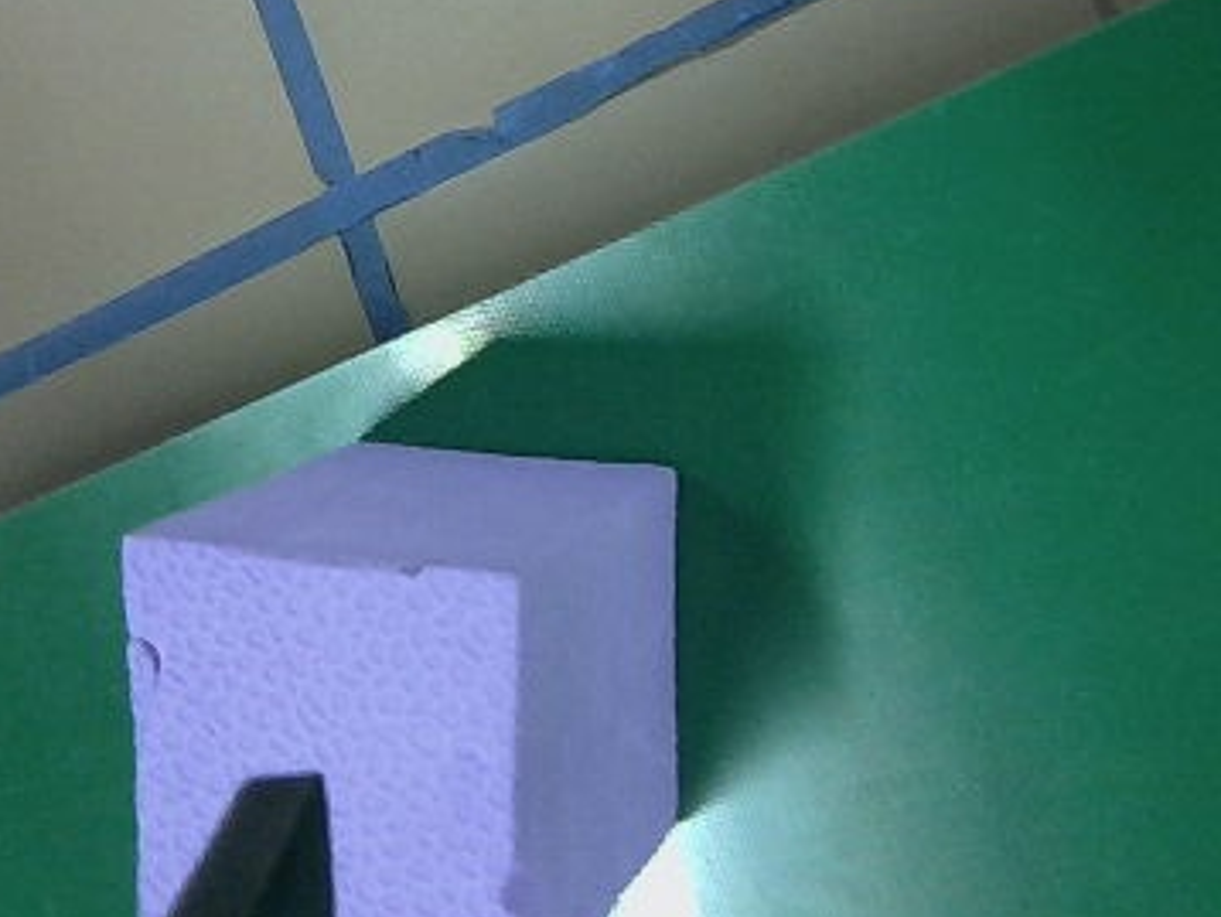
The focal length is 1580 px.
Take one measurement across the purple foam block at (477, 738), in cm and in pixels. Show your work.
Actual size: about 8.1 cm
Endpoints: (133, 743), (672, 736)
Size in the image = sqrt((672 - 133)^2 + (743 - 736)^2) = 539 px
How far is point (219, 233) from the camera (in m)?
0.371
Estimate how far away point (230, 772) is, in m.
0.223
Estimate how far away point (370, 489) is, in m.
0.249
